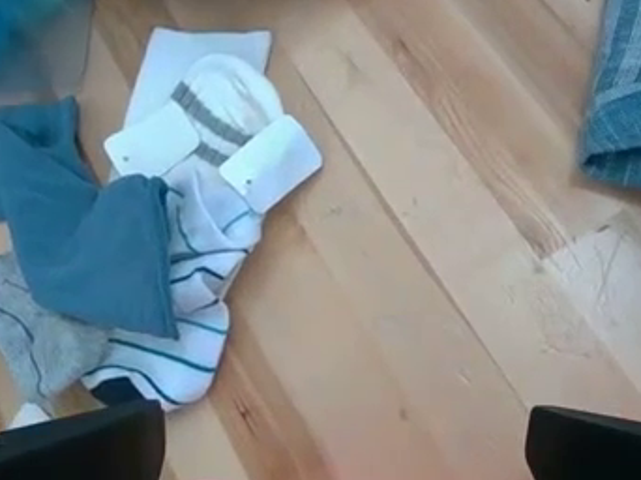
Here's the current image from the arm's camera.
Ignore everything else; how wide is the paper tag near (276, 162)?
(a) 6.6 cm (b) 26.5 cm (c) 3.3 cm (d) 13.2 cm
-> c
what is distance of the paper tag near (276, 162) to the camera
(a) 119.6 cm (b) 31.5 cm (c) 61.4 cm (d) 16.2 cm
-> b
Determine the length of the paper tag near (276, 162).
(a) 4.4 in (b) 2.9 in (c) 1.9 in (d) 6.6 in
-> c
